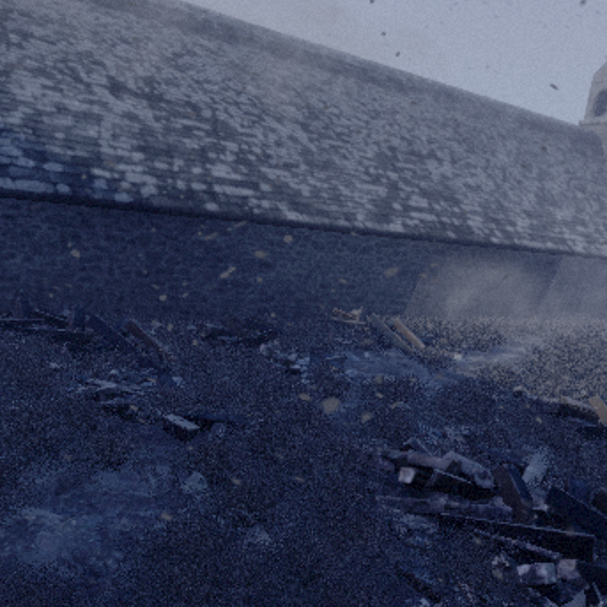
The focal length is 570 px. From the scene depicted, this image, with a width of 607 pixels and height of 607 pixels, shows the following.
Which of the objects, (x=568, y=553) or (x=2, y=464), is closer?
(x=568, y=553)

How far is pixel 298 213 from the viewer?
578 inches

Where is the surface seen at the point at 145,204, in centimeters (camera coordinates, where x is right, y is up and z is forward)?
(-339, 210, 1239)

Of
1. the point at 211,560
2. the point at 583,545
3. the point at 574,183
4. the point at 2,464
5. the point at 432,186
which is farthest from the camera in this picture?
the point at 574,183

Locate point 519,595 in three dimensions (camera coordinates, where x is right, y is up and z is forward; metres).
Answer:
(1.66, -2.25, 4.20)

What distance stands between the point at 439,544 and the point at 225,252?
33.0 ft

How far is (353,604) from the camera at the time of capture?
3.92 metres

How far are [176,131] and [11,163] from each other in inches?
167

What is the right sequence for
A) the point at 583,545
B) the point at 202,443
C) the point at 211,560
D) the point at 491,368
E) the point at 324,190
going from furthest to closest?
the point at 324,190
the point at 491,368
the point at 202,443
the point at 583,545
the point at 211,560

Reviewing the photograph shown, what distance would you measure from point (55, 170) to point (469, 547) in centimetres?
1070

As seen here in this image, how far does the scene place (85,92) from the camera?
13.7 meters

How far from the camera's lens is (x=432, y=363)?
1265 cm

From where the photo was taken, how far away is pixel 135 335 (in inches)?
420

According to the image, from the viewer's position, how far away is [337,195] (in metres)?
16.0

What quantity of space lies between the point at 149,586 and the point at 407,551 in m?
2.30

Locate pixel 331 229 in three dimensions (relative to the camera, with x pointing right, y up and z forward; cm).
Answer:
(75, 192, 1509)

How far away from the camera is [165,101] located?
1504cm

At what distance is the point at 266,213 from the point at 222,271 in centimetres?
180

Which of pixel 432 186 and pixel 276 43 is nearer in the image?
pixel 432 186

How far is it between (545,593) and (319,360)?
7.21 meters

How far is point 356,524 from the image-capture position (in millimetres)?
5163

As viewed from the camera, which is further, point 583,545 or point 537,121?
point 537,121

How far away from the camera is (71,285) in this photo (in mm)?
12061
